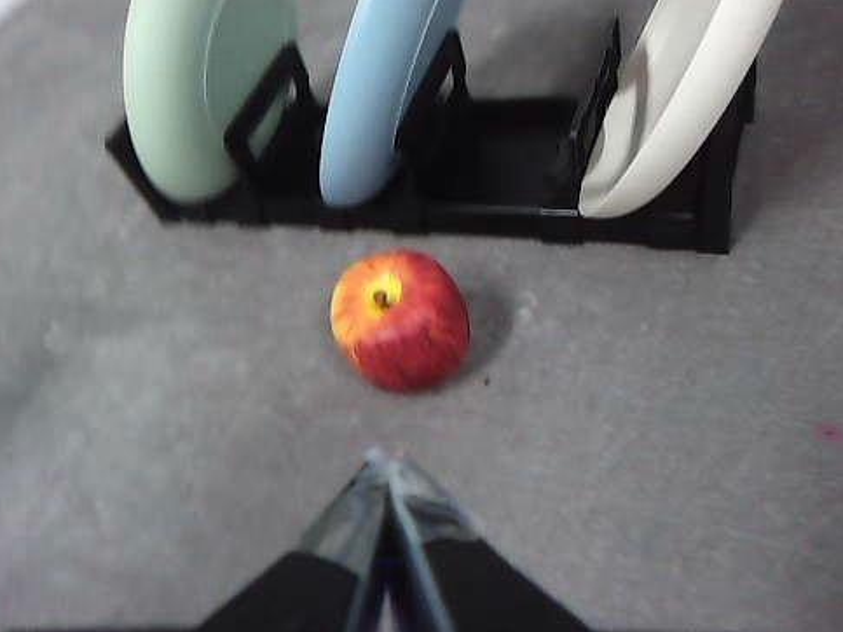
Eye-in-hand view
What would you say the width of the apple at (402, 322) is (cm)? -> My estimate is 6.7 centimeters.
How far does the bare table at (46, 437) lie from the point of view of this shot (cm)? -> It's about 49.4 centimeters away.
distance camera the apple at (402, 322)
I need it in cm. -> That's 38.6 centimeters.
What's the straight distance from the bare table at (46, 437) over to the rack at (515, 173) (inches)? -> 13.4 inches or so.
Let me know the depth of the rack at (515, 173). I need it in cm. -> Somewhere near 50.4 centimeters.
